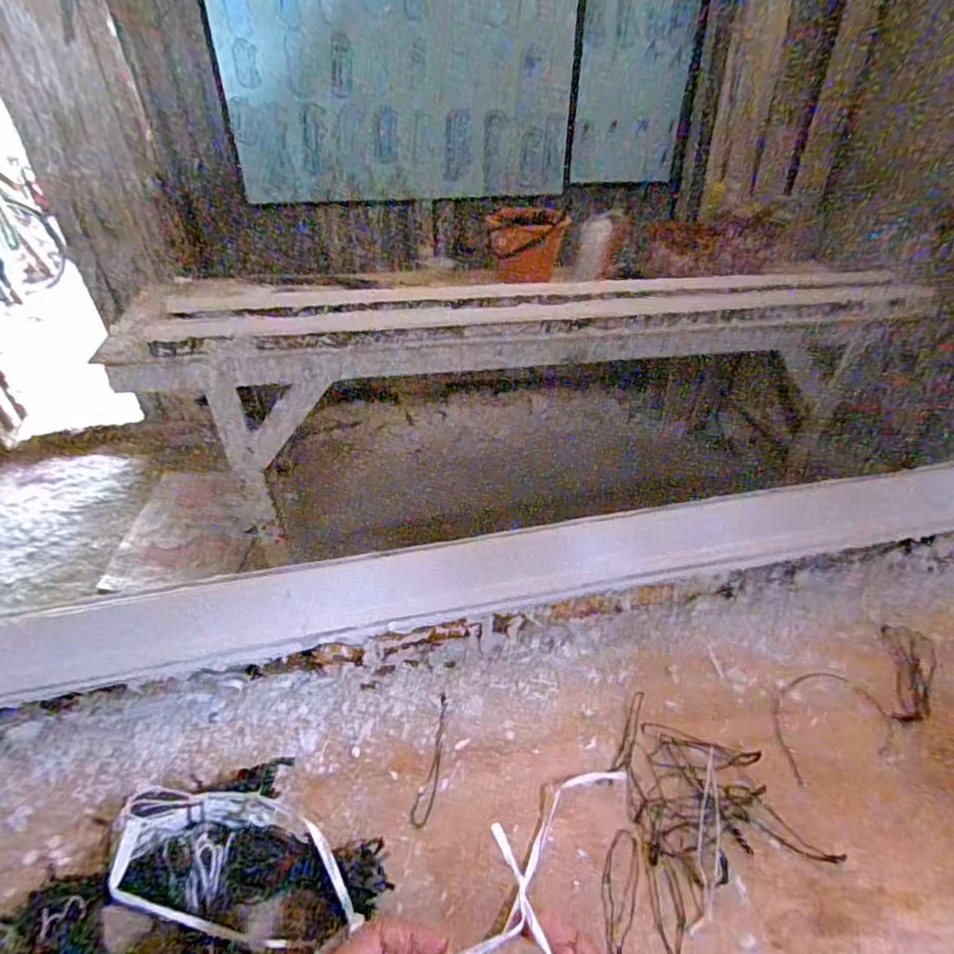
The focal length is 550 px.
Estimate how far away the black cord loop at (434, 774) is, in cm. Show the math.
Opposite edges: (447, 698), (414, 829)
True size: about 14.5 cm
Apparent size = sqrt((447 - 414)^2 + (829 - 698)^2) = 135 px
Depth = focal length * true size / apparent size = 550 * 14.5 / 135 = 59.1 cm
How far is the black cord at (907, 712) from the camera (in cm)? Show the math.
Opposite edges: (780, 751), (937, 657)
True size: about 21.9 cm
Apparent size = sqrt((937 - 780)^2 + (751 - 657)^2) = 183 px
Depth = focal length * true size / apparent size = 550 * 21.9 / 183 = 65.8 cm
